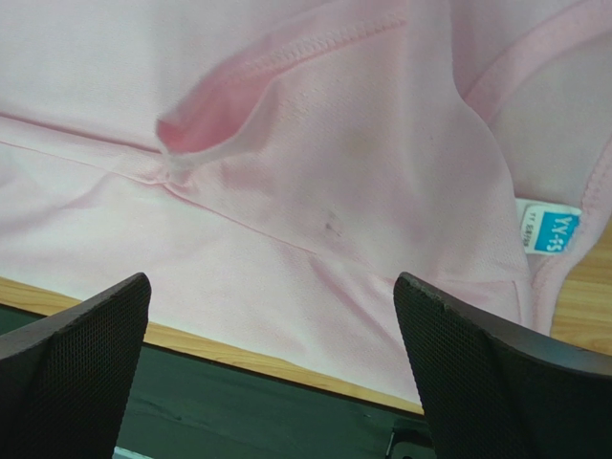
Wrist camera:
Operator: Distance of point x=209, y=196 from camera < 10 centimeters?
Robot: Nope.
Operator: which one is more distant point x=532, y=386 or point x=27, y=70
Robot: point x=27, y=70
Operator: Guess how far point x=225, y=279 is from the lens. Use centimetres.
Robot: 24.0
Operator: Which is closer to where the photo was taken from, point x=362, y=207 or point x=581, y=120?
Robot: point x=581, y=120
Operator: How far away does point x=541, y=120 sit from the point where this was shot in centimetres?
Robot: 17.0
Operator: how far point x=362, y=207 from point x=541, y=120
Use centimetres.
Robot: 8.1
Operator: Give me the direct distance from point x=209, y=196 to point x=581, y=120. Use centimetres.
Robot: 16.9
